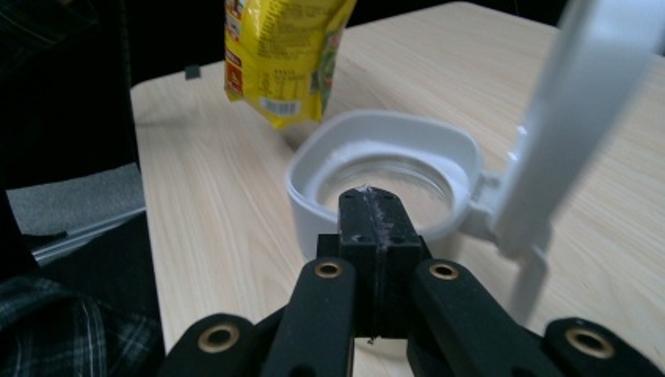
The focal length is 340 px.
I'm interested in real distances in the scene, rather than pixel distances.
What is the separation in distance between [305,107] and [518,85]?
26.0cm

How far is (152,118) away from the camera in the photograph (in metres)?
0.405

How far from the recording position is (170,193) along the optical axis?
0.300 m

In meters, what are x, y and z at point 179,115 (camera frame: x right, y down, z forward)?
(-0.182, -0.087, 0.406)

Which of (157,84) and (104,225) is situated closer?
(157,84)

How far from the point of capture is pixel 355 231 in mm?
83

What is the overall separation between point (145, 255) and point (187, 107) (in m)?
0.182

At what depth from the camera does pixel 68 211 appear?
126.8 centimetres

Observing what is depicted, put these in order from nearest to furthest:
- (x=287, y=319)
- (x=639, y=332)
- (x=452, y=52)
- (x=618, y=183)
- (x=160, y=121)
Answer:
(x=287, y=319), (x=639, y=332), (x=618, y=183), (x=160, y=121), (x=452, y=52)

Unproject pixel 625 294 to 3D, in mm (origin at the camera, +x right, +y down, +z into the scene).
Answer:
(173, 63, 199)

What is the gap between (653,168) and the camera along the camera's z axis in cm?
27.4

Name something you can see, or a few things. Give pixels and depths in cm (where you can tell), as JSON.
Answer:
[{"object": "desk", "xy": [212, 189], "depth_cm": 30.0}, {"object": "lid", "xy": [576, 118]}]

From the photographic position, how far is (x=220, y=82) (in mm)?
462

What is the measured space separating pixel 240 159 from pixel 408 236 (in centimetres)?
27.4

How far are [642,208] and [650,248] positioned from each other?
40 millimetres

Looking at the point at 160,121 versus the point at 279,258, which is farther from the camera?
the point at 160,121

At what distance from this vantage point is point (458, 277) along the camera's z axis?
2.71 inches

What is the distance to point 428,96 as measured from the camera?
0.387 meters
